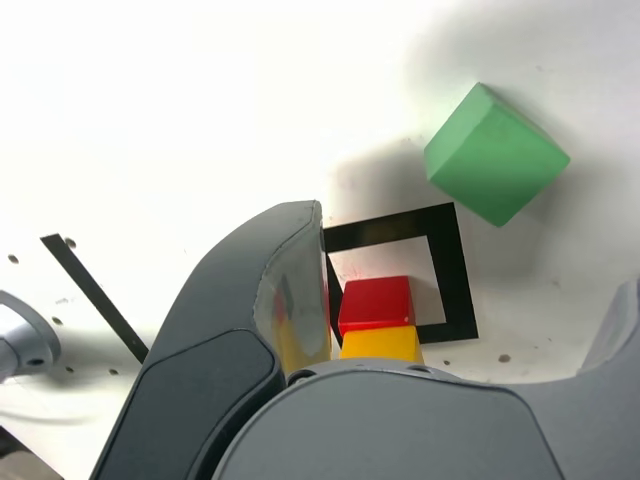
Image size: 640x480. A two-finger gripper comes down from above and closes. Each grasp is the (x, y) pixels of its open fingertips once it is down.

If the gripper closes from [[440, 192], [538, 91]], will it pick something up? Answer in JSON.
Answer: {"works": true}

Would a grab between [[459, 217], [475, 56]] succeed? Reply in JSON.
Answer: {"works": true}

